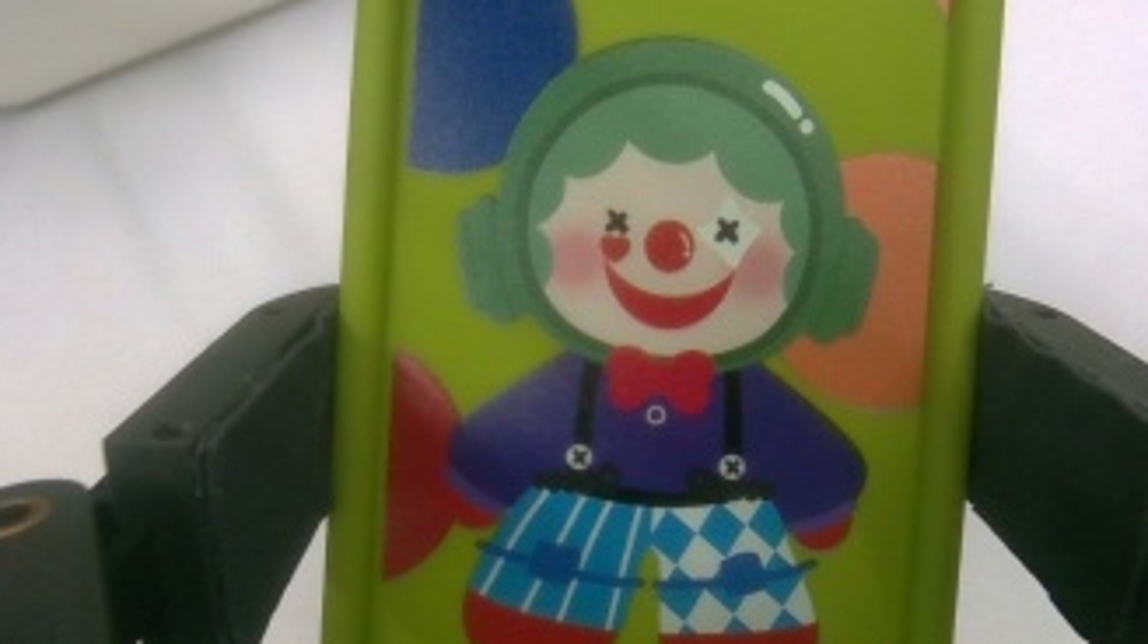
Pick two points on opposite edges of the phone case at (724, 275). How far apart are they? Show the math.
Real size ≈ 6.7 cm
Opposite edges: (347, 254), (976, 290)
Apparent size = sqrt((976 - 347)^2 + (290 - 254)^2) = 630 px
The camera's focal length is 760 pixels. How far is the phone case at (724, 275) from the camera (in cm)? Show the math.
Distance = focal length * real size / apparent size = 760 * 6.7 / 630 = 8.1 cm
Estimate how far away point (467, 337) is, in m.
0.08
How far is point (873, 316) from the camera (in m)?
0.08
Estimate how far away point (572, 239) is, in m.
0.08
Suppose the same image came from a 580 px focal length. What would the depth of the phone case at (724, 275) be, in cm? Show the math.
Distance = focal length * real size / apparent size = 580 * 6.7 / 630 = 6.2 cm
